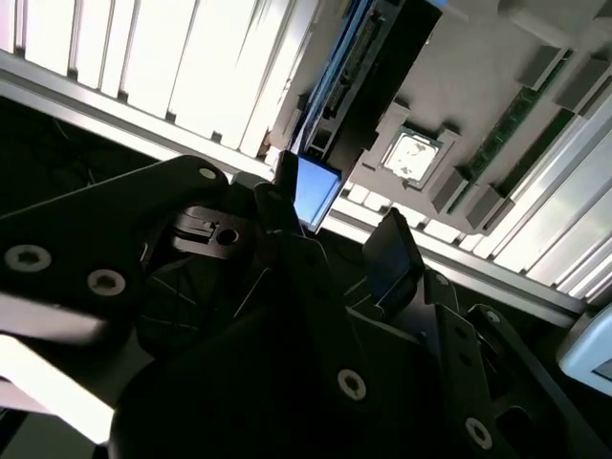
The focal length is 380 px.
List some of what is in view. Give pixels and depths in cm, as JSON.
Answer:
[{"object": "disk", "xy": [369, 71], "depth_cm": 13.9}]

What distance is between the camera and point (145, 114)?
306 mm

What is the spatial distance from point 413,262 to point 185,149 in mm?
253

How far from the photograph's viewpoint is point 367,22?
134mm

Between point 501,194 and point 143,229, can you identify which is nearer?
point 143,229

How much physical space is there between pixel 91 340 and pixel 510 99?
313mm

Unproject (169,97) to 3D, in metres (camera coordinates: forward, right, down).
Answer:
(0.298, -0.107, -0.104)

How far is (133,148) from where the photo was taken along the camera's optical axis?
32.1 cm

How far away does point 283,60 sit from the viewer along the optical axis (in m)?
0.281

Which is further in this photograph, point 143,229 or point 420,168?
point 420,168

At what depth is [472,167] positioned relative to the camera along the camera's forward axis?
29.8cm

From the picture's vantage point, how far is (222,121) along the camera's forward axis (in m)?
0.307

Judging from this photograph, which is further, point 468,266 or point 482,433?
point 468,266

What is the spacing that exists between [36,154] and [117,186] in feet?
4.587

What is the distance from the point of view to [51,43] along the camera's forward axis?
28.0 cm

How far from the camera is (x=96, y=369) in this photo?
0.202 feet

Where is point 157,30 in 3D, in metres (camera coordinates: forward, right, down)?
(0.273, -0.108, -0.144)

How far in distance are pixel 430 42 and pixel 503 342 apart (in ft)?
0.752
